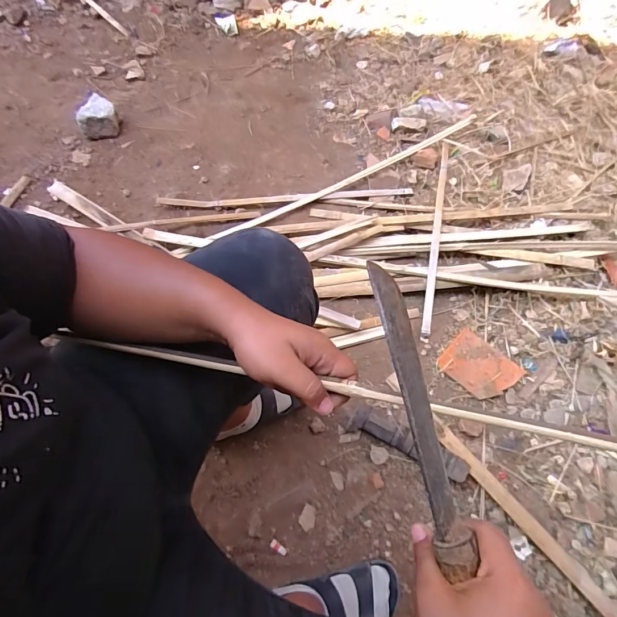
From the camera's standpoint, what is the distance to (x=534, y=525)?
27.99 inches

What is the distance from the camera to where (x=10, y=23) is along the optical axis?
4.575ft

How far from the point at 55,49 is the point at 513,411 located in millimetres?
1774

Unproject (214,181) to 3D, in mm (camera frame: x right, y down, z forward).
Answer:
(-262, -354, 1100)

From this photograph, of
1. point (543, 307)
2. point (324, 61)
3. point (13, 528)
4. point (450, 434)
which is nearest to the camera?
point (13, 528)

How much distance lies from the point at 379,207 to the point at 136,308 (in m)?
0.796

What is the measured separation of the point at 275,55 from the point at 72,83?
0.669 metres

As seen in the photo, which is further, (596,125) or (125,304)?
(596,125)

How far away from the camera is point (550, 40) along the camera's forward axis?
1.287m

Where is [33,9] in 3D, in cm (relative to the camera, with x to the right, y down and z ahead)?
(-101.0, -110.0, 145.0)

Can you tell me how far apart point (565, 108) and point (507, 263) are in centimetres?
62.0

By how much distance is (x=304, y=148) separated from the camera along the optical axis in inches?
45.59

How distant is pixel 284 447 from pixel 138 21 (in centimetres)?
158.1

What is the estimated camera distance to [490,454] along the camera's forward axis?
2.574 ft

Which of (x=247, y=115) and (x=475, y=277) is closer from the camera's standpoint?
(x=475, y=277)

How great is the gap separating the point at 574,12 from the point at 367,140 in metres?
0.953

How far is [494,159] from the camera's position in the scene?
3.537ft

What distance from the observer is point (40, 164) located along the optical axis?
3.575ft

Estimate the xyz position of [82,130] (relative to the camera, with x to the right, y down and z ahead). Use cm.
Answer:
(-64.4, -50.6, 112.4)

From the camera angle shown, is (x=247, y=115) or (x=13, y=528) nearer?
(x=13, y=528)

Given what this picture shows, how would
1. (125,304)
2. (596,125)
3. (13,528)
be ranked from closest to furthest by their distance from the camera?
(13,528)
(125,304)
(596,125)

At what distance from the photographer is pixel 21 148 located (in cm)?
112.5

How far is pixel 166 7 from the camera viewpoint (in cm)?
148.2
